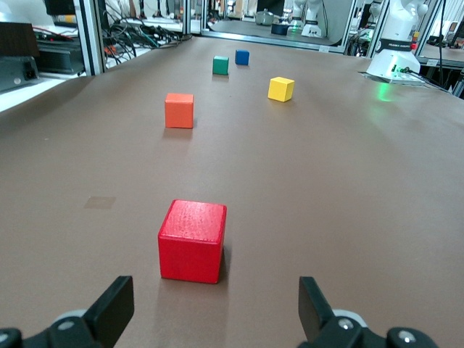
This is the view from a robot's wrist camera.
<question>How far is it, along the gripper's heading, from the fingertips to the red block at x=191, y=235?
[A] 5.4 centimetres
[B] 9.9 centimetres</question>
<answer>[A] 5.4 centimetres</answer>
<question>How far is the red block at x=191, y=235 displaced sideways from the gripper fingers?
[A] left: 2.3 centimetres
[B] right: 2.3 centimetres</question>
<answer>[A] left: 2.3 centimetres</answer>
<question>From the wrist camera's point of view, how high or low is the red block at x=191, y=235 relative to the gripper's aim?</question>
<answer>Up: 1.2 centimetres</answer>
